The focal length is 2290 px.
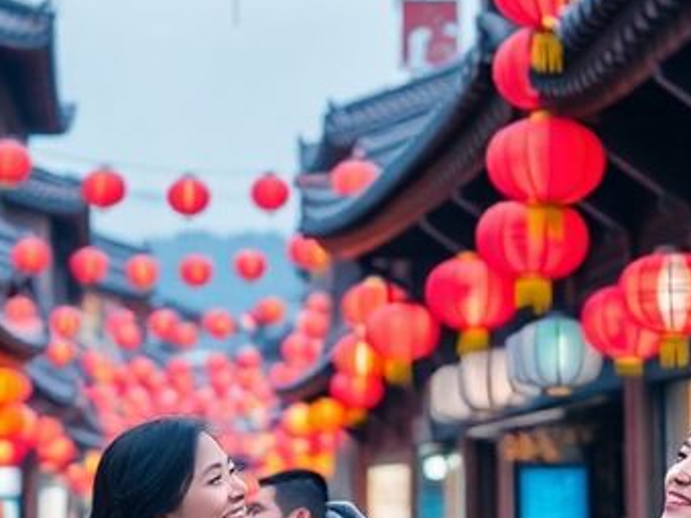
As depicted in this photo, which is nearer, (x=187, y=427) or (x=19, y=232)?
(x=187, y=427)

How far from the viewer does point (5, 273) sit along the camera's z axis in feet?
106

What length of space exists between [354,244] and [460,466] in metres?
4.46

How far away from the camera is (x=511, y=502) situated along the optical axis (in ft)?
76.8

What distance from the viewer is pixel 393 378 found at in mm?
19718

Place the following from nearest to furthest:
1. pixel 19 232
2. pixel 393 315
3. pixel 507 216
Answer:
pixel 507 216 < pixel 393 315 < pixel 19 232

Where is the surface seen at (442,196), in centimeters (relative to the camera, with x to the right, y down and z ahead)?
(85, -55, 2011)

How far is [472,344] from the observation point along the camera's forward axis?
1675cm

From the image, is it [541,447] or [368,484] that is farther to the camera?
[368,484]

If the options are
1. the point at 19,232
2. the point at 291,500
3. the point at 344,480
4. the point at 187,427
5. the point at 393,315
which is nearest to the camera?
the point at 187,427

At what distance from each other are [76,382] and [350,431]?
9.49m

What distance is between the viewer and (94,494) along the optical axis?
425 centimetres

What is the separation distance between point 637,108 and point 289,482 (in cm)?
1040

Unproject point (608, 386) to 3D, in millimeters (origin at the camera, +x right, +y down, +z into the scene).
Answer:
(2156, 1049, 18683)

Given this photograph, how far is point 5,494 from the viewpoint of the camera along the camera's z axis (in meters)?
37.4

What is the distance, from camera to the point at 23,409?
3058 cm

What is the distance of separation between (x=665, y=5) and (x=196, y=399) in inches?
1495

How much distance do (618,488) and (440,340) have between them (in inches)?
246

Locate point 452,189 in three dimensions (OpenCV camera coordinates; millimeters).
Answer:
(915, -592, 19610)

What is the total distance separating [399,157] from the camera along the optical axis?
2037cm

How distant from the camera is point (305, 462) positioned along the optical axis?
43357 mm

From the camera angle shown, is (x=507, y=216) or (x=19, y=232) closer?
(x=507, y=216)

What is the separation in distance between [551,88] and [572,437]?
852cm
